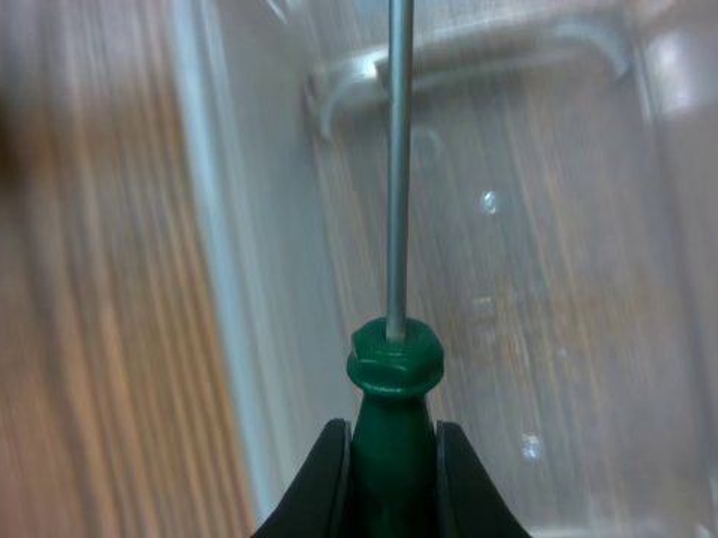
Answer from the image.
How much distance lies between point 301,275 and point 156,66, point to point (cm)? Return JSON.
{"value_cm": 13.4}

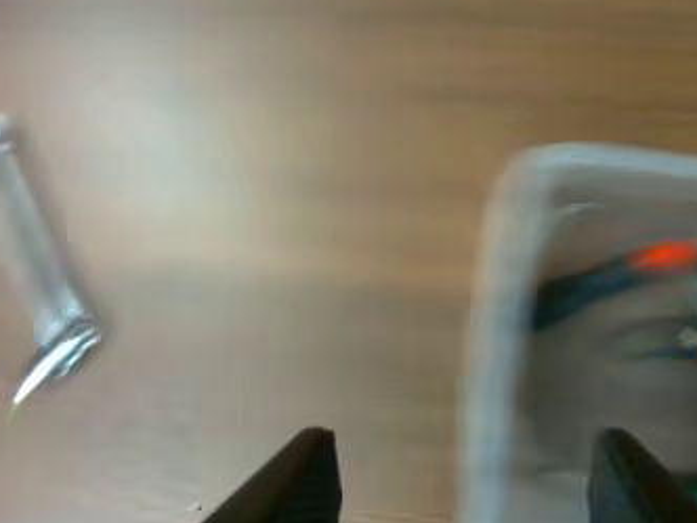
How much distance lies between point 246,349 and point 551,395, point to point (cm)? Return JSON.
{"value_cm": 16.5}

